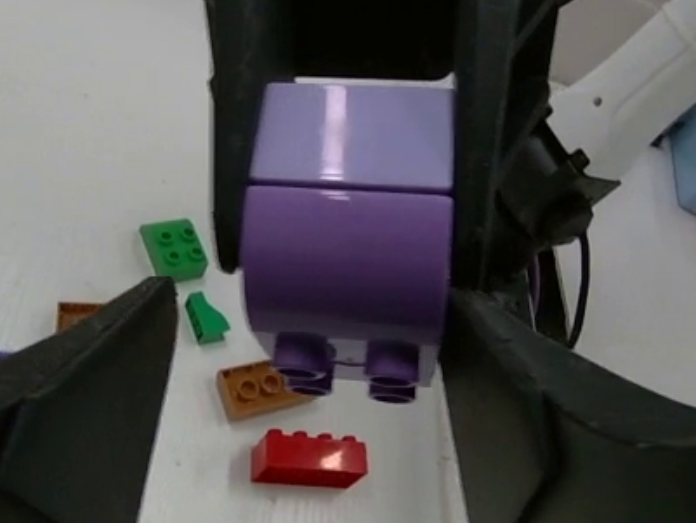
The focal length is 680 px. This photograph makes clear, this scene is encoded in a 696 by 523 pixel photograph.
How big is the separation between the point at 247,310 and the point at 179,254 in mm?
356

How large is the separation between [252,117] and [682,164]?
2.664 feet

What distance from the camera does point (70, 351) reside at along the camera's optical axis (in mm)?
100

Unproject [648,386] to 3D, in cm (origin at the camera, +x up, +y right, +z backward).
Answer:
(-10.5, 25.4, -58.8)

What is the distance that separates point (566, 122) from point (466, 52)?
39.0 cm

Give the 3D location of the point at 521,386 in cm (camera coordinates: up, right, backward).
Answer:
(-1.6, 2.2, -8.8)

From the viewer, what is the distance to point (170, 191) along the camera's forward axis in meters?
0.506

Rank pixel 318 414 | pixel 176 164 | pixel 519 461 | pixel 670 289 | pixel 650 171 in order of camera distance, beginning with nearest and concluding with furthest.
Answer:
pixel 519 461 → pixel 318 414 → pixel 176 164 → pixel 670 289 → pixel 650 171

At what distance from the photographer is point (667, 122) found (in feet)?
1.482

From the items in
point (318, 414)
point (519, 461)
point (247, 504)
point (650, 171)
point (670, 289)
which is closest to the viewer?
point (519, 461)

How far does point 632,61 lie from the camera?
43.8cm

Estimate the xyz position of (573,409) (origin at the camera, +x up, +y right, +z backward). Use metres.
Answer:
(-0.016, 0.025, -0.077)

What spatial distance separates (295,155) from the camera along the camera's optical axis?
0.346 ft

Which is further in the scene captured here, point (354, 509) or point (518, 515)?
point (354, 509)

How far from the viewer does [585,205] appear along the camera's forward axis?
49.3cm

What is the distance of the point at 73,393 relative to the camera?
0.315 feet

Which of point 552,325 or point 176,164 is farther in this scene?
point 552,325

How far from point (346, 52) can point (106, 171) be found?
14.73 inches

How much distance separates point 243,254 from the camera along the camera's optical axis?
0.106 m

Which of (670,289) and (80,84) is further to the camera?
(670,289)

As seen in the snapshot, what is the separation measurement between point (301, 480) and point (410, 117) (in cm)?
34.8

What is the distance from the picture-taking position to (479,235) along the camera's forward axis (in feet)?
0.344

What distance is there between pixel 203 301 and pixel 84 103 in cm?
20.0
